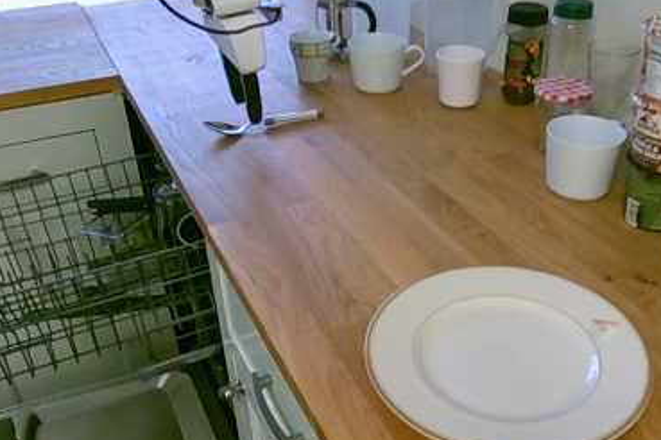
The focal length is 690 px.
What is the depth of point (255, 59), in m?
0.922
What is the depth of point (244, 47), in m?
0.908
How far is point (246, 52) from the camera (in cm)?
91.3
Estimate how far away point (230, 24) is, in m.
0.895
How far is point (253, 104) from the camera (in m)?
1.004
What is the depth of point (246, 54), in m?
0.914
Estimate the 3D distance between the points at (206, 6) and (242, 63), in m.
0.087
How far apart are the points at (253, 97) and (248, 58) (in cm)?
8.8
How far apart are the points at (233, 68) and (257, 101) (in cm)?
9.5
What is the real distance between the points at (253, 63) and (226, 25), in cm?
5.8
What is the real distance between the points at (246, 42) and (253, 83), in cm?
8.3
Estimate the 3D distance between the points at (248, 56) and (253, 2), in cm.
6.9
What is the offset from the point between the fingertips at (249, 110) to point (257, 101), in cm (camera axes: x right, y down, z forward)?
2.3, -0.2, -5.9
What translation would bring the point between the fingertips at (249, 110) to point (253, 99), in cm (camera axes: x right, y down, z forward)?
1.9, -0.4, -6.4
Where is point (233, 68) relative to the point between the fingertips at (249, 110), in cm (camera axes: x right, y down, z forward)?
-2.4, -6.3, -0.3
